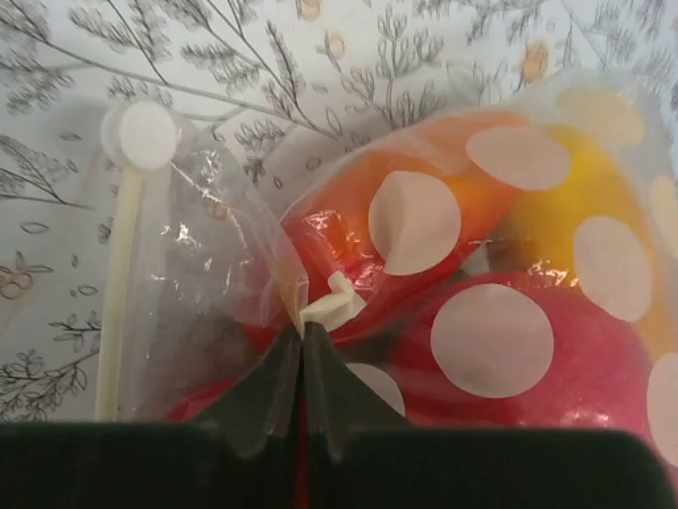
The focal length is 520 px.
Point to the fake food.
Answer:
[584,402]

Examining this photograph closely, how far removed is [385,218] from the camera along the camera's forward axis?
0.148 meters

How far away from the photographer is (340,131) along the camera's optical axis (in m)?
0.194

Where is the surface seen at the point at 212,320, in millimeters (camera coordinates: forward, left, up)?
(162, 40, -21)

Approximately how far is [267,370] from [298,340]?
2.5 centimetres

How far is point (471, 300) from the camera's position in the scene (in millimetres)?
146

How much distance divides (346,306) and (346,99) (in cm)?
8.7

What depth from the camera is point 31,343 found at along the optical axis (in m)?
0.144

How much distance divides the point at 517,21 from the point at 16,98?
207mm

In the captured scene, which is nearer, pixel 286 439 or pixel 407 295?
pixel 286 439

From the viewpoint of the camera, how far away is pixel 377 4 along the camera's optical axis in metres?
0.192

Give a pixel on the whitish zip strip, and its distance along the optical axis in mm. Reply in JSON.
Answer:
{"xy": [119, 290], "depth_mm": 153}

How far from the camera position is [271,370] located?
10.3cm

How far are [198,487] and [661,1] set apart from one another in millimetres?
371

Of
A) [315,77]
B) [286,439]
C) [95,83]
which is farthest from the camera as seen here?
[315,77]

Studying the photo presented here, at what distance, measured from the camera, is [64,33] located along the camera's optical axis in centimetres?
13.4

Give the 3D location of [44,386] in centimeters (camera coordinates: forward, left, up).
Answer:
(14.9, 8.9, -4.0)

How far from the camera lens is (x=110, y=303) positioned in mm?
153

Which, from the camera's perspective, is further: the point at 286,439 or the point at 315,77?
the point at 315,77
